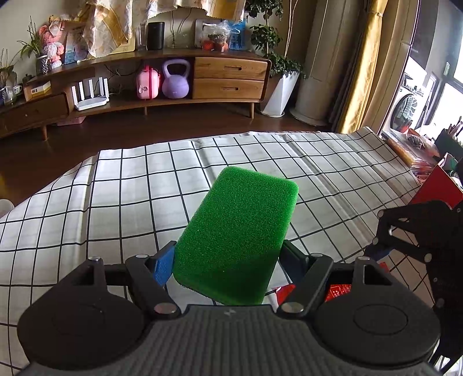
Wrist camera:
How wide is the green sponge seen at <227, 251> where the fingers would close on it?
My estimate is 6.5cm.
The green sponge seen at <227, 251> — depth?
That's 13.4cm.
